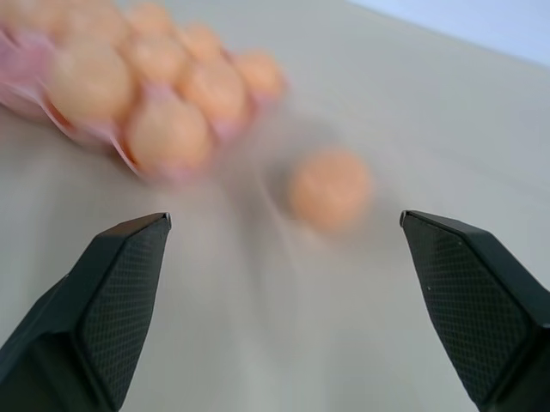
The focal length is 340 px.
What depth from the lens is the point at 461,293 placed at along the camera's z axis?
7.4 centimetres

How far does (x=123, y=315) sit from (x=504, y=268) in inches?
3.06

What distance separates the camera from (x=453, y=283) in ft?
0.252

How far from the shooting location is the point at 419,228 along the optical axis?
0.311ft

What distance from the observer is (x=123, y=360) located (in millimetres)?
70

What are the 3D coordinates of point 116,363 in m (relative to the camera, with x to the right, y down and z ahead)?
(-0.031, 0.032, 0.067)

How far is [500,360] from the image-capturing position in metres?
0.063

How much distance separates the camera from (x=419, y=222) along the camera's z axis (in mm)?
95

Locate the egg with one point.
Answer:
(331, 190)

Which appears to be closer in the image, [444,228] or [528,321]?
[528,321]

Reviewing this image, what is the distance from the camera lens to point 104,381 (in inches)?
2.49

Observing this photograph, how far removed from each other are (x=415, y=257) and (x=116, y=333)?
80mm

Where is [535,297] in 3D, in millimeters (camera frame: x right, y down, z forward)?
(48, 17, 60)

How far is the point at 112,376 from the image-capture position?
66mm

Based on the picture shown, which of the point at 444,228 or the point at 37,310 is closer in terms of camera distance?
the point at 37,310
